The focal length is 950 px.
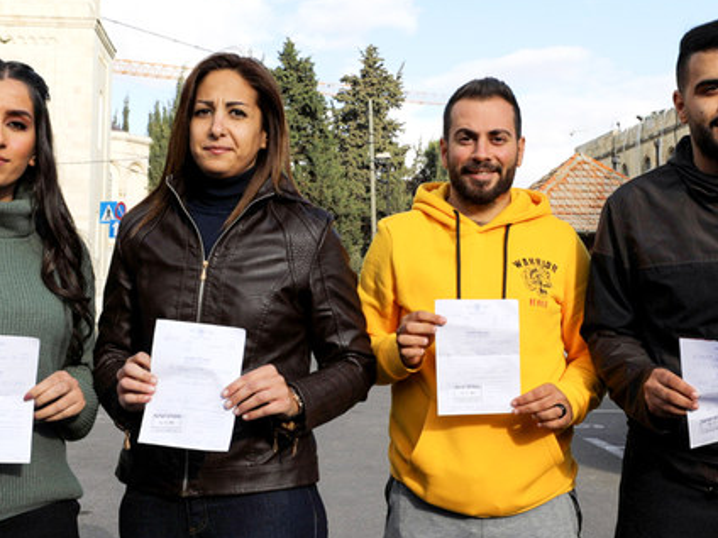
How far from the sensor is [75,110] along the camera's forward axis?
37.3 metres

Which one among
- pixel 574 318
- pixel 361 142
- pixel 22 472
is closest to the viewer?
pixel 22 472

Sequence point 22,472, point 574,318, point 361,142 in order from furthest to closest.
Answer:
point 361,142 → point 574,318 → point 22,472

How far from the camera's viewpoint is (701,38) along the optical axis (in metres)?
2.79

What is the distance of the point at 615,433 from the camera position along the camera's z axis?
943cm

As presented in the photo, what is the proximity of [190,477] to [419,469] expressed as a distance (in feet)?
2.35

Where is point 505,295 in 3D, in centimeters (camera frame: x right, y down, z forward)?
(44, 8, 290)

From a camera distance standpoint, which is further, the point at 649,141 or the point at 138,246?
the point at 649,141

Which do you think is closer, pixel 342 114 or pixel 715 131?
pixel 715 131

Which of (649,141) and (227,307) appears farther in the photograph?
(649,141)

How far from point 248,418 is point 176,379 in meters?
0.21

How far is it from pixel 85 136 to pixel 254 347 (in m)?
36.7

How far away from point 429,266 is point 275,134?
0.63 m

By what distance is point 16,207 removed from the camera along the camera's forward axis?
259cm

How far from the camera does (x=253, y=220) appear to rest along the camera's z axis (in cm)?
264

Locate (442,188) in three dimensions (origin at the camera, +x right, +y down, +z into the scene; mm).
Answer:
(279, -268, 3170)

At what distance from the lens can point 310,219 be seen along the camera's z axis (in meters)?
2.70

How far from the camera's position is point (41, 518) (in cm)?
249

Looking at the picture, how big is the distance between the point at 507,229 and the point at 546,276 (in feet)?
0.62

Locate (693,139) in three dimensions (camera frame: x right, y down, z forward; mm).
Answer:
(990, -384, 2839)

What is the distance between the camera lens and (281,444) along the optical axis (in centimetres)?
252

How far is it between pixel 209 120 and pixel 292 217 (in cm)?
36

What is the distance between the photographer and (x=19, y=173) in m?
2.66
